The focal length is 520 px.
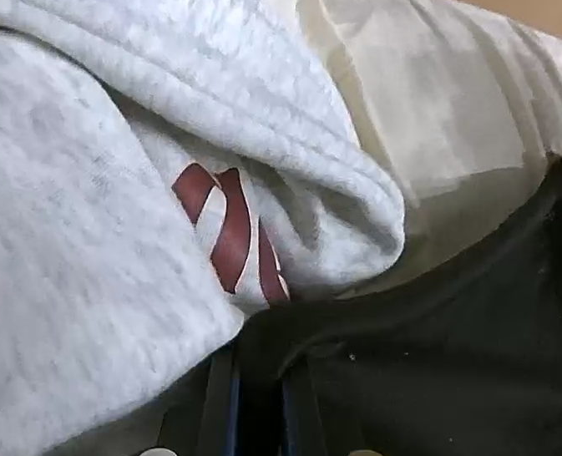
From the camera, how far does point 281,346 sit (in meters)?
0.113

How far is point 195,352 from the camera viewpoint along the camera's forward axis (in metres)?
0.103

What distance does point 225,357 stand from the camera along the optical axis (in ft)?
0.355

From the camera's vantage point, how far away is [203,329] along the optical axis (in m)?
0.105

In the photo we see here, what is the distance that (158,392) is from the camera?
9.7 cm

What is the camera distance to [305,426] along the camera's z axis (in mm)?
88

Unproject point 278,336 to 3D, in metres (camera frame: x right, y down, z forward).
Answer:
(0.000, 0.025, 0.115)

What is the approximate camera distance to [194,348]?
0.338ft

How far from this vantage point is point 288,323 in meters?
0.119

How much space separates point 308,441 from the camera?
3.31 inches
